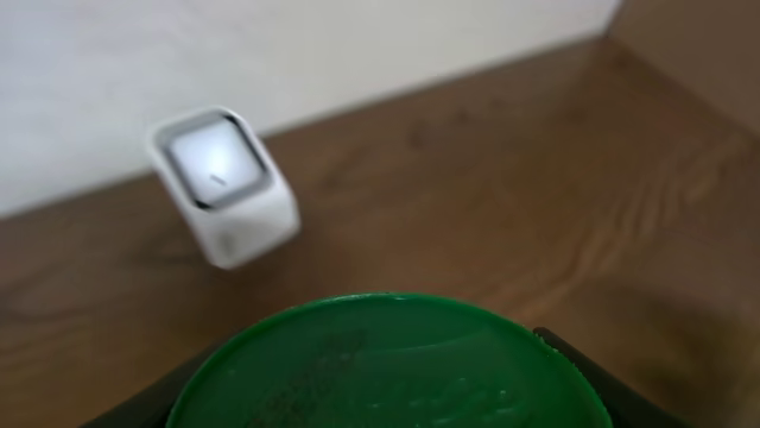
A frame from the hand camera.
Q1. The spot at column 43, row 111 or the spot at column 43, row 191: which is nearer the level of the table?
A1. the spot at column 43, row 191

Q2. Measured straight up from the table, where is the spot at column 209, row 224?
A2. 2.4 inches

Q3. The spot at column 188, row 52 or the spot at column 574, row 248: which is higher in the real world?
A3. the spot at column 188, row 52

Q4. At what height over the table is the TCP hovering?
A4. 9.7 inches

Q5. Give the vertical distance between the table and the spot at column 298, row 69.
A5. 3.2 inches

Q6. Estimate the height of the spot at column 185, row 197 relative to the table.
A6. 2.8 inches

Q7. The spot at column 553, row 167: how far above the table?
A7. 0.0 inches

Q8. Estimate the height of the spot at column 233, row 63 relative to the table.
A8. 4.2 inches

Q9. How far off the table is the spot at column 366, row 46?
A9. 3.6 inches

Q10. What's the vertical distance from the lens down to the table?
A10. 13.5 inches

